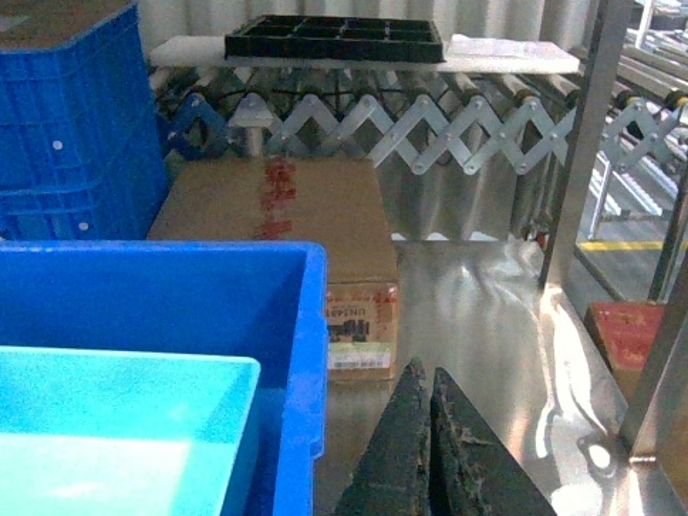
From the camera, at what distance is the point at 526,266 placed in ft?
3.660

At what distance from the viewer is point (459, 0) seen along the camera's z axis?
1604 mm

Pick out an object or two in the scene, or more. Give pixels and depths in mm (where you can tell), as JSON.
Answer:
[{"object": "turquoise box", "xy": [63, 464], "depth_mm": 522}, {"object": "shiny metal floor", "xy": [474, 314]}]

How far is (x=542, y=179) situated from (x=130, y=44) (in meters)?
1.340

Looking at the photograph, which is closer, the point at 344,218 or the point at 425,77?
the point at 344,218

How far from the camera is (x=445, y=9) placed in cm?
158.7

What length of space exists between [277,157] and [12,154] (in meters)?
0.536

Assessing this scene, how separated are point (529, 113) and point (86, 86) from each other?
799mm

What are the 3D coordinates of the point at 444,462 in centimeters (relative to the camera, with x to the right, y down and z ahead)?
(1.4, 2.9, 7.9)

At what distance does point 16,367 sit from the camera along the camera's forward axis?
50.9 centimetres

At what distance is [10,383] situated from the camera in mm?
518

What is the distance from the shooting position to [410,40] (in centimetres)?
121.4

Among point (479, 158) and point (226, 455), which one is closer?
point (226, 455)

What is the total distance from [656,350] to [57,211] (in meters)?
0.740

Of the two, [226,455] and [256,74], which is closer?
[226,455]

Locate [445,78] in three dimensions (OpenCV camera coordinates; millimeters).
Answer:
(215, -381, 1197)

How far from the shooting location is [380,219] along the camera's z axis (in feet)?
3.038

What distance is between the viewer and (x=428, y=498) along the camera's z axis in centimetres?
8.5
